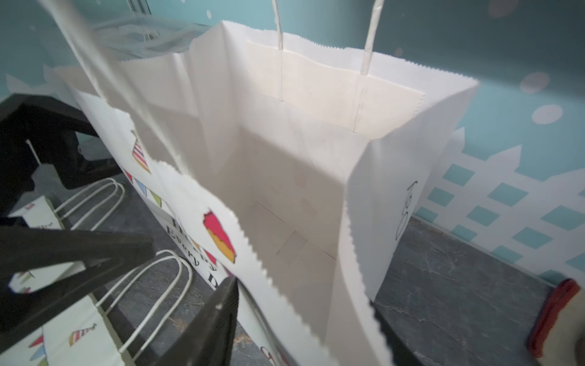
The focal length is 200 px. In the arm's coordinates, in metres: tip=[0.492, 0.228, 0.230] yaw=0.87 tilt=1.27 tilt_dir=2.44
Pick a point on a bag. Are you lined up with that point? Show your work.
Bag: pixel (277, 140)
Going straight down, the gripper lands at: (288, 363)
Offset right in the picture ~ -0.013 m
Offset up in the picture ~ 0.158 m
Picture right, in the arm's axes = (cos(yaw), sin(yaw)) = (cos(0.87), sin(0.87)) = (0.645, 0.764)
Picture up, in the arm's axes = (-sin(yaw), cos(yaw)) = (-0.764, 0.645)
Move = offset right * picture right + offset up * picture up = -0.013 * (0.645, 0.764) + 0.158 * (-0.764, 0.645) = (-0.129, 0.092) m
Target = tip + move = (0.492, 0.228) + (-0.129, 0.092) = (0.363, 0.320) m
Distance to move = sqrt((-0.129)**2 + 0.092**2) = 0.158 m
Lined up (within 0.02 m)? 0.158 >= 0.02, so no
